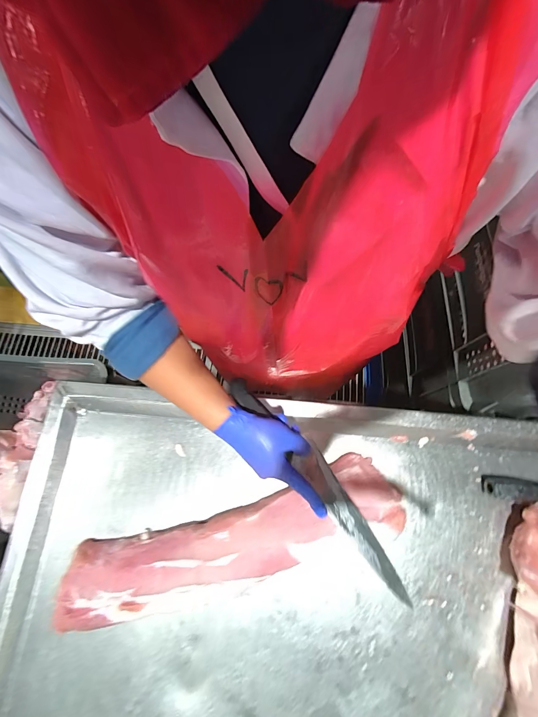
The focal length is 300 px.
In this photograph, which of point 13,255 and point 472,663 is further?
point 472,663

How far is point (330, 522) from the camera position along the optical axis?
44.0cm

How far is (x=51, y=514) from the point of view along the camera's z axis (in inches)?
20.14

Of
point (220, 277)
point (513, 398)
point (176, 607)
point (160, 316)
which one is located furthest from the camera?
point (513, 398)

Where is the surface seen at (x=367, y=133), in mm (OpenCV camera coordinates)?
(56, -128, 172)

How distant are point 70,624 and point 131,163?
616 millimetres

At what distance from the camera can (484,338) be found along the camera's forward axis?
1.873ft

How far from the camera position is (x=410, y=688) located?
0.441 meters

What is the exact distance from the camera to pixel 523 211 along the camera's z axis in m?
0.200

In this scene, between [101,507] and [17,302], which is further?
[17,302]

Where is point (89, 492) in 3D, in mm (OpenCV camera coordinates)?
(-315, 235, 528)

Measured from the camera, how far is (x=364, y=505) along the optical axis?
46.6 centimetres

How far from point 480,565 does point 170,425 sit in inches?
22.03

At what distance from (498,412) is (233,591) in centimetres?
56.3

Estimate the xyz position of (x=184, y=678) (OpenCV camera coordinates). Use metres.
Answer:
(-0.128, 0.484, 0.455)

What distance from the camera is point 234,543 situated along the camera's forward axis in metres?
0.456

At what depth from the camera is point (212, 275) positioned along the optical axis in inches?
10.65

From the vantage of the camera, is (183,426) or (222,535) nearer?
(222,535)

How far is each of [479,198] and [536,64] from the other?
0.267ft

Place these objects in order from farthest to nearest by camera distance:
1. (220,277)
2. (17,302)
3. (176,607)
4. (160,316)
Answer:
(17,302) → (176,607) → (160,316) → (220,277)

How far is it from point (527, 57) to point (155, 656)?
2.432 ft

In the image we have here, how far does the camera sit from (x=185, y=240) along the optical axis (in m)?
0.236

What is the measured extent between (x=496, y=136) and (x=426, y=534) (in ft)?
1.751
